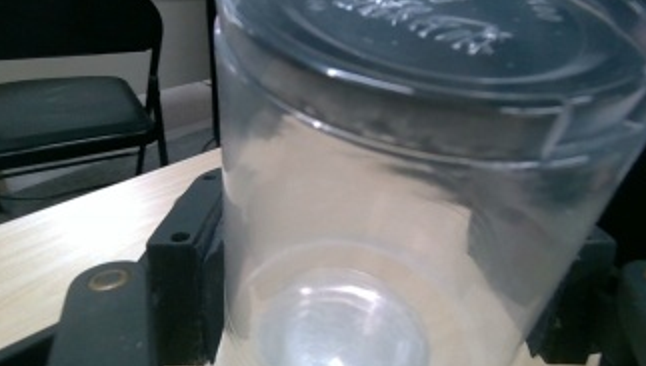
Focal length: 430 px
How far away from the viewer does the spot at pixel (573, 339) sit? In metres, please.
0.079 m, roughly.
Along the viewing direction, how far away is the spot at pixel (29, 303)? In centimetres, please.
Close to 32.7 cm.
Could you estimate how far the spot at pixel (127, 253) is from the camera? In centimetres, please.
I'd estimate 38.2 cm.
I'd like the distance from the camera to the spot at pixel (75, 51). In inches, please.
Roughly 35.2 in from the viewpoint.
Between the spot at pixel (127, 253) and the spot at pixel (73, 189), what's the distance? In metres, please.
My estimate is 1.203 m.
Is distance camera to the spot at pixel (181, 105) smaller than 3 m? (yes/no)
yes
